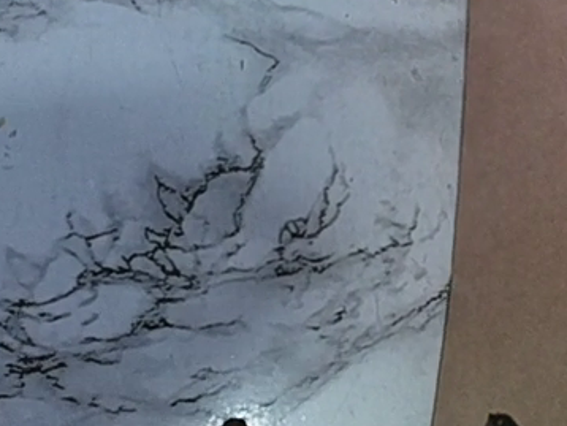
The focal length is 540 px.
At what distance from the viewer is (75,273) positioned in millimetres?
126

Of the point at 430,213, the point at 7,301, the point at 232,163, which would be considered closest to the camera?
the point at 7,301

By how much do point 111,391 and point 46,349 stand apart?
2.0 centimetres

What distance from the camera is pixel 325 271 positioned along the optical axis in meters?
0.154

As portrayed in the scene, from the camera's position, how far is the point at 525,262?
0.459 ft

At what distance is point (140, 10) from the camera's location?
13.2 centimetres

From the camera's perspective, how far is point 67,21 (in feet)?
0.407

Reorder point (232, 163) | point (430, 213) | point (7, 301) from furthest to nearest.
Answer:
point (430, 213), point (232, 163), point (7, 301)

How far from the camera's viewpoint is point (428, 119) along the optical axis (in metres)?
0.168

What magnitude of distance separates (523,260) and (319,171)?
0.064m

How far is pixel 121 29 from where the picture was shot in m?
0.130

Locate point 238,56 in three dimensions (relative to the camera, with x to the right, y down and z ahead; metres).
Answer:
(-0.013, -0.043, 0.143)

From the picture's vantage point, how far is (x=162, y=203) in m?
0.135

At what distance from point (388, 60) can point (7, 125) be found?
11.4 centimetres

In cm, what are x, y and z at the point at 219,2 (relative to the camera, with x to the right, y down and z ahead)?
(-1.9, -5.8, 14.0)

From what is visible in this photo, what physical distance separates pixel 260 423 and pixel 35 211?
8.3cm

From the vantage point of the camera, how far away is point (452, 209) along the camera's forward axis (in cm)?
17.2

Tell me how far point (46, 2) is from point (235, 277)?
0.287ft

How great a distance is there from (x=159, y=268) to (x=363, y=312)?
6.3 centimetres

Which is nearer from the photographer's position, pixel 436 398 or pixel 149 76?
pixel 149 76

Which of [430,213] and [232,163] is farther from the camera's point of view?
[430,213]

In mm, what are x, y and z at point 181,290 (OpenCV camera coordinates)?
(-27, 20, 137)

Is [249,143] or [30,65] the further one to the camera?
[249,143]
